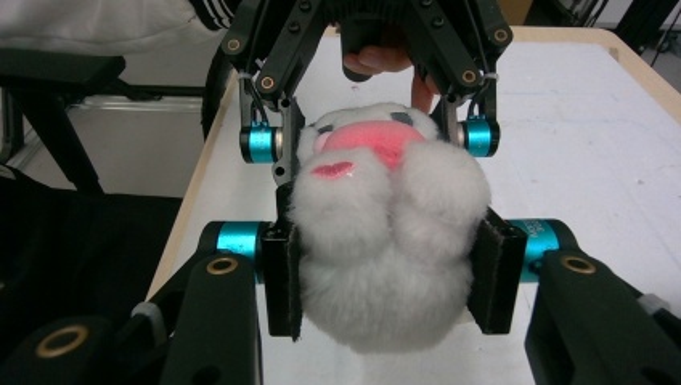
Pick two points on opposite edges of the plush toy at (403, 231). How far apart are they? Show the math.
Actual span ~ 4.4 cm
Edges: (289, 213), (473, 242)
Span in pixels = sqrt((473 - 289)**2 + (242 - 213)**2) = 186 px
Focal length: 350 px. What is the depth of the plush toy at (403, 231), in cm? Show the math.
Depth = focal length * actual span / span in pixels = 350 * 4.4 / 186 = 8.3 cm
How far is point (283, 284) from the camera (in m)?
0.08
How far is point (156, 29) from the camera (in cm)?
26.4
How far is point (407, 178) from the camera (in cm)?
8.1
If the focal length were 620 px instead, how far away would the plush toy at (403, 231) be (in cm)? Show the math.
Depth = focal length * actual span / span in pixels = 620 * 4.4 / 186 = 14.7 cm
